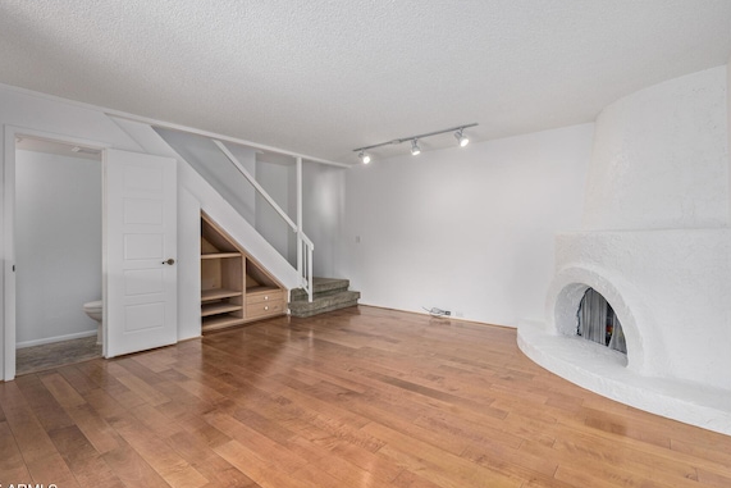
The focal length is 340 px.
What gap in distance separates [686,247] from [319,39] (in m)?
2.99

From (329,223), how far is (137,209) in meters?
3.37

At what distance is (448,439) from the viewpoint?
6.54 feet

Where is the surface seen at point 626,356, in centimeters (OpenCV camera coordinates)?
(230, 98, 290)

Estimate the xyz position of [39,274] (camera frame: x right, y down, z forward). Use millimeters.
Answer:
(-3906, 363, 4205)

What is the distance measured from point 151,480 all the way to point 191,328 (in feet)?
8.90

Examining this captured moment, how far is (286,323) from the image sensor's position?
4.86m

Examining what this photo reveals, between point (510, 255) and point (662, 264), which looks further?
point (510, 255)

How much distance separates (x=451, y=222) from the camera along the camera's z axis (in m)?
4.88

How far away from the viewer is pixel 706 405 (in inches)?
81.8

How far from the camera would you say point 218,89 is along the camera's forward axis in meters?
3.03

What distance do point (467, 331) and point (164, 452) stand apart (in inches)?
133

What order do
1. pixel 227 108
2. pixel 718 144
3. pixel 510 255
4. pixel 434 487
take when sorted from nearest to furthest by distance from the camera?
pixel 434 487 < pixel 718 144 < pixel 227 108 < pixel 510 255

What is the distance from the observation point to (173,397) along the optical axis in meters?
2.61

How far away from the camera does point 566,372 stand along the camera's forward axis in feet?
9.24

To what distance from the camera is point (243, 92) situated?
310 cm

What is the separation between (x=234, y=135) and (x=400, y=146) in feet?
7.37

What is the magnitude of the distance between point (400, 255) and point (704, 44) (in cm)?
403

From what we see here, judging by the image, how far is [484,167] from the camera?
4.55m

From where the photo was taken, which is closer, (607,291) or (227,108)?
(607,291)

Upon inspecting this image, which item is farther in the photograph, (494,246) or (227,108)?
(494,246)

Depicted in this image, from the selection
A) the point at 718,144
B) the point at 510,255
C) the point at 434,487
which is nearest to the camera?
the point at 434,487

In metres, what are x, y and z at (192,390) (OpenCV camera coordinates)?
(-1.36, 1.15, 2.74)
